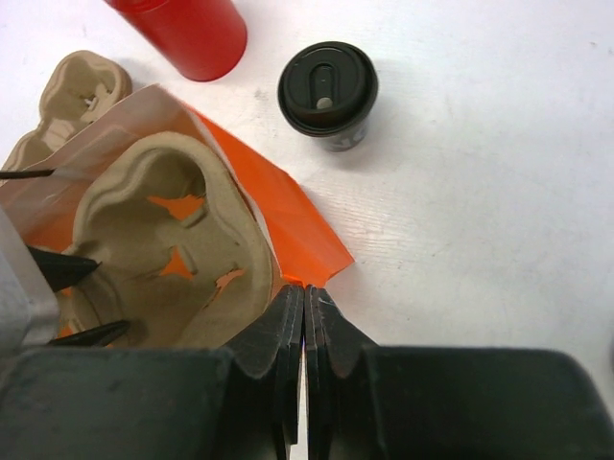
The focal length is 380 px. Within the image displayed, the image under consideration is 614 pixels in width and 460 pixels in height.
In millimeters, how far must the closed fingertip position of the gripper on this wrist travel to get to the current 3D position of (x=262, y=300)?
22

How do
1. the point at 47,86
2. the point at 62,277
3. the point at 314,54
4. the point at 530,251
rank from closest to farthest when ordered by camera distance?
the point at 62,277, the point at 314,54, the point at 530,251, the point at 47,86

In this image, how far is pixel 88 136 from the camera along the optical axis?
0.626 ft

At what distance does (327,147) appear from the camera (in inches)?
15.56

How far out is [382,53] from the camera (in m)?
0.428

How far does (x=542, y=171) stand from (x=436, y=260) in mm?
136

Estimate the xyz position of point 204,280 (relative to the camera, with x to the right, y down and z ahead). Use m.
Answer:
(-0.058, 0.030, 0.219)

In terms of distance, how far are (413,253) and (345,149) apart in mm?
131

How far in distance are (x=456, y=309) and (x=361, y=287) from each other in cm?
9.6

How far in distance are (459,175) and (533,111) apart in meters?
0.099

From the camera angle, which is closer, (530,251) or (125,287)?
(125,287)

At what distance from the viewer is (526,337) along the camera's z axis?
35.4 cm

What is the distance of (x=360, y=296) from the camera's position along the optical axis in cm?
39.6

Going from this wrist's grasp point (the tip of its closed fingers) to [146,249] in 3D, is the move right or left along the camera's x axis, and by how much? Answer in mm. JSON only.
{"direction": "left", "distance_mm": 87}

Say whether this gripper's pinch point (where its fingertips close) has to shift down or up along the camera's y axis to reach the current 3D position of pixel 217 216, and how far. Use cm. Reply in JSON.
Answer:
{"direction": "up", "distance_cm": 2.4}

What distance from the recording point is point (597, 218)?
0.355m

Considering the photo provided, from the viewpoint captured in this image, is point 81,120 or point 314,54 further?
point 81,120

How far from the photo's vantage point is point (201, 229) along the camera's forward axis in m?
0.216

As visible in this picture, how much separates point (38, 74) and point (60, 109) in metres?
0.140

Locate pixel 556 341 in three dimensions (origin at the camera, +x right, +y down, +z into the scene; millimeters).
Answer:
(235, 105, 348)

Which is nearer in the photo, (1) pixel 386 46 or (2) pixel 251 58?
(1) pixel 386 46

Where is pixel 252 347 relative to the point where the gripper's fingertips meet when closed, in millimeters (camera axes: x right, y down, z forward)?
(-8, 7, -68)

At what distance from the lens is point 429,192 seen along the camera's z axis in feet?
1.295

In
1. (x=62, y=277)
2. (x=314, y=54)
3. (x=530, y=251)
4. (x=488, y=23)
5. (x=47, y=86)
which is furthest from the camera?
(x=47, y=86)

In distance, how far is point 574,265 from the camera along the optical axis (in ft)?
1.160

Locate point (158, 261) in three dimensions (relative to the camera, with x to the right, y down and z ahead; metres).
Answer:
(-0.084, 0.019, 0.216)

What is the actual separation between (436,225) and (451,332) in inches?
4.21
